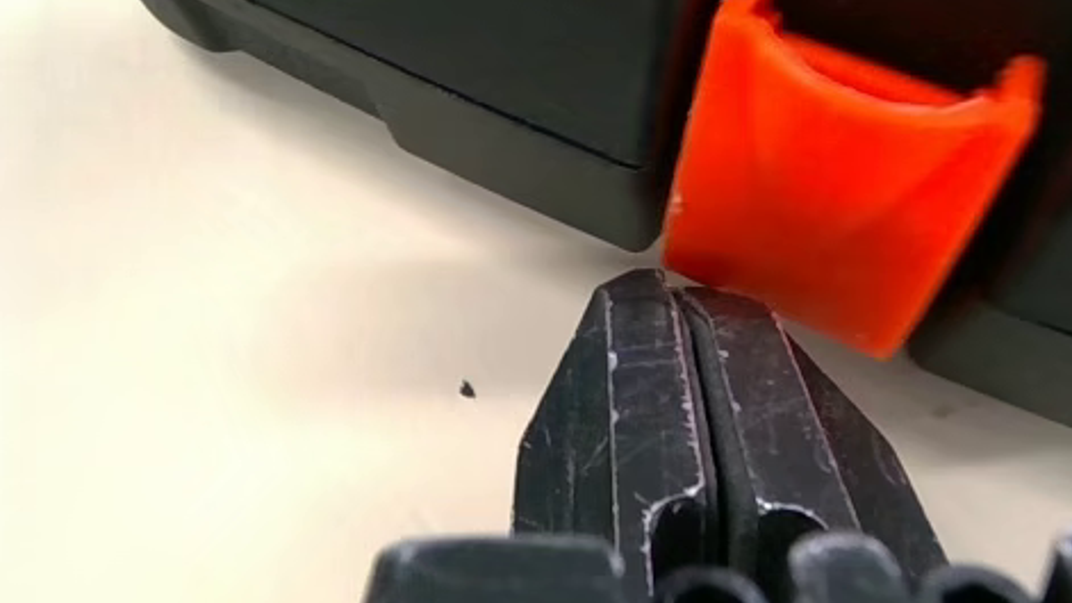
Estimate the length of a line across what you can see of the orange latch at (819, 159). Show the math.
Actual size ≈ 2.5 cm
Edges: (689, 114), (982, 216)
Apparent size = √((982 - 689)² + (216 - 114)²) = 310 px
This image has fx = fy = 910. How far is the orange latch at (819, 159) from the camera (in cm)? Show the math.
Distance = focal length × actual size / apparent size = 910 × 2.5 / 310 = 7.3 cm
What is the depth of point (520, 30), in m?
0.080
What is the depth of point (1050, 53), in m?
0.068
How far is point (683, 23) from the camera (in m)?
0.072
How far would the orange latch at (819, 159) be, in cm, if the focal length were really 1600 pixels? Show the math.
Distance = focal length × actual size / apparent size = 1600 × 2.5 / 310 = 12.9 cm
